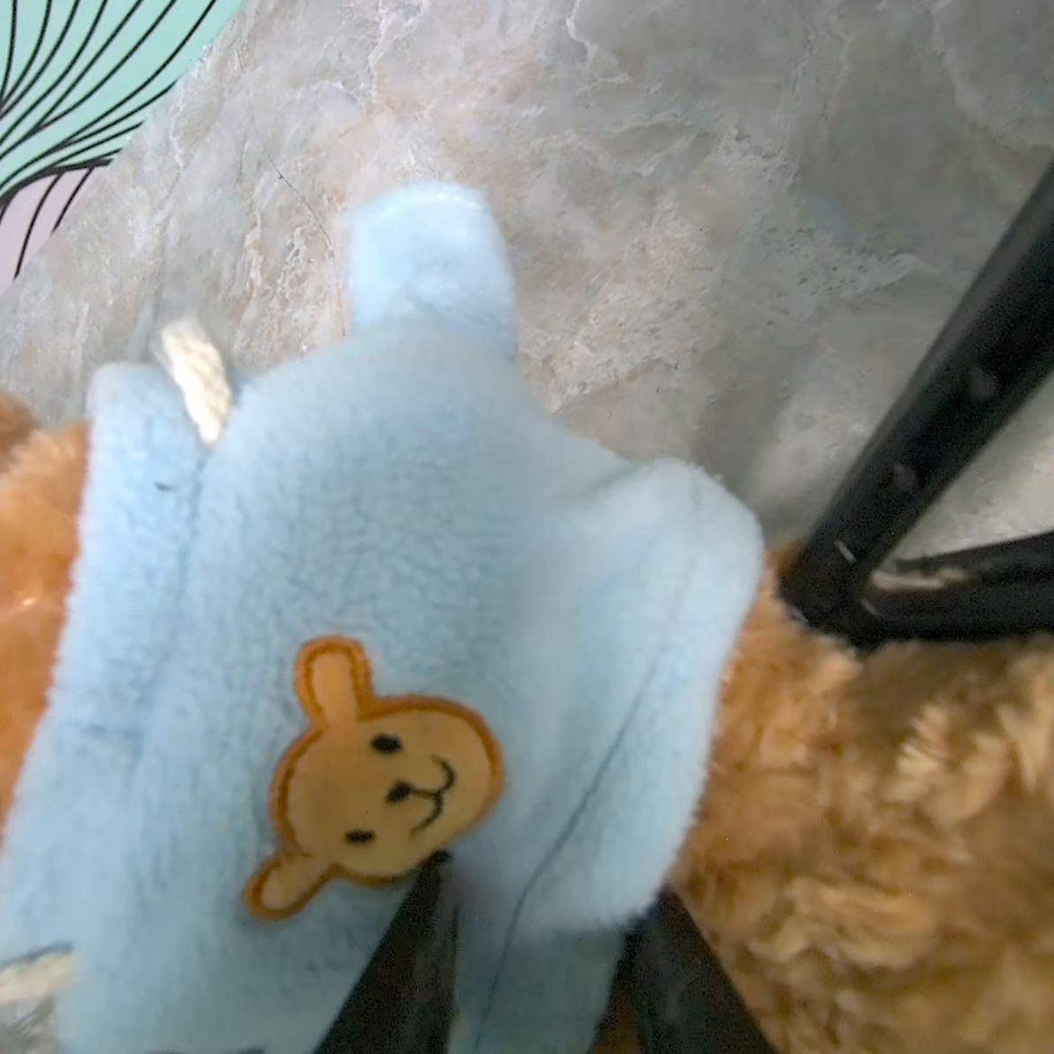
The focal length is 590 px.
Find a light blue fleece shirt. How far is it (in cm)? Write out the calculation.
Position in the image: (394, 510)
Edge pixels: (74, 580), (713, 718)
Size in the image = √((713 - 74)² + (718 - 580)²) = 654 px
Actual size ≈ 8.5 cm
Depth = focal length × actual size / size in the image = 590 × 8.5 / 654 = 7.7 cm
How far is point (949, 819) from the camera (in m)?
0.07
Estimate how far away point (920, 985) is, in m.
0.07
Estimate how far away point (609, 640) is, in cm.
8.4
